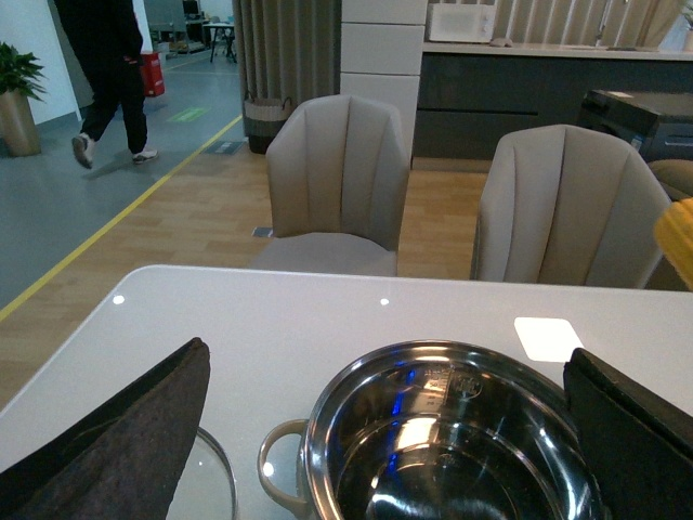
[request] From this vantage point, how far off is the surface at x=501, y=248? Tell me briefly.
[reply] The camera sees the surface at x=501, y=248 at a depth of 113.6 centimetres.
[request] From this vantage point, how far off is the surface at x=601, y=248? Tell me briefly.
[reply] The camera sees the surface at x=601, y=248 at a depth of 115.0 centimetres.
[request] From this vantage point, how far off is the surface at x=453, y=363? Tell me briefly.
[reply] The camera sees the surface at x=453, y=363 at a depth of 40.9 centimetres.
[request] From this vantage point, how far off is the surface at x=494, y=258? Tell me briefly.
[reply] The camera sees the surface at x=494, y=258 at a depth of 113.5 centimetres.
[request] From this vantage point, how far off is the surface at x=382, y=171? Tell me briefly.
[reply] The camera sees the surface at x=382, y=171 at a depth of 139.5 centimetres.
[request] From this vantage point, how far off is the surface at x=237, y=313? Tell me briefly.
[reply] The camera sees the surface at x=237, y=313 at a depth of 70.1 centimetres.
